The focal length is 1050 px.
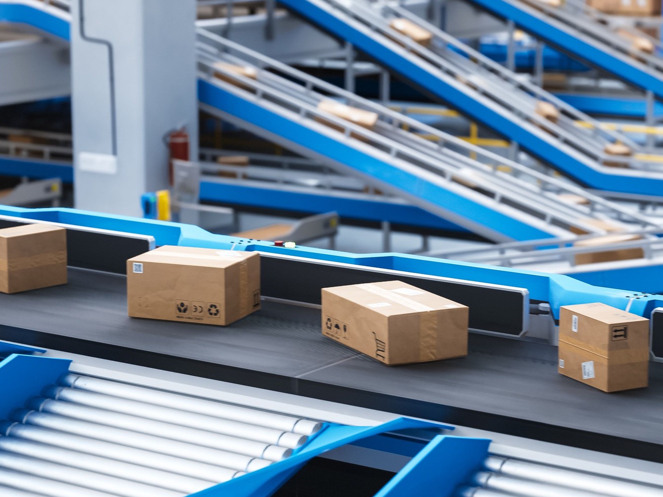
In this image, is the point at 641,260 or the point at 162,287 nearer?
the point at 162,287

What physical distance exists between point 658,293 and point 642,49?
7.58 m

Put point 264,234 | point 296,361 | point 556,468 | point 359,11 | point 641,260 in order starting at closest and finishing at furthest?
point 556,468
point 296,361
point 641,260
point 264,234
point 359,11

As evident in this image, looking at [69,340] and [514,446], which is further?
[69,340]

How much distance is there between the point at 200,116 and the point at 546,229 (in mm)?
5745

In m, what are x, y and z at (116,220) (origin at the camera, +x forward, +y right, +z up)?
(4.64, -0.95, 0.13)

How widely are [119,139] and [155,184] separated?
51 centimetres

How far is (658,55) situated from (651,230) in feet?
26.8

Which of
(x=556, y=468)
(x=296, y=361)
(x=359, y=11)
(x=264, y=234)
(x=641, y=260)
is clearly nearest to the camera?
(x=556, y=468)

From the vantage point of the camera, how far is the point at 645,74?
1376 centimetres

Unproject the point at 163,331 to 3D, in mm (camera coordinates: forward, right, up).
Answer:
(3743, -600, -295)

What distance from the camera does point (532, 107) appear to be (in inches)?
479

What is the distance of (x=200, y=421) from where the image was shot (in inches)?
128

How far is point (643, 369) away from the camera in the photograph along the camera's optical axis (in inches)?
127

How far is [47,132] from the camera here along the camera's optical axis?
1268 cm

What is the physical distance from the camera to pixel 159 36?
29.9 feet

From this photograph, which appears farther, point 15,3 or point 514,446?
point 15,3

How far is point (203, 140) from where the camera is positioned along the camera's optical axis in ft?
43.0

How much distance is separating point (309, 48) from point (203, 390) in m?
10.0

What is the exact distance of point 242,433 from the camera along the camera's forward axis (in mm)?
3160

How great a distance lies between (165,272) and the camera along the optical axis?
3.83 meters

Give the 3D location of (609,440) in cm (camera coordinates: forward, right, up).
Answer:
(284, 75, -52)

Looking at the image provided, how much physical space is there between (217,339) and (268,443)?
25.5 inches
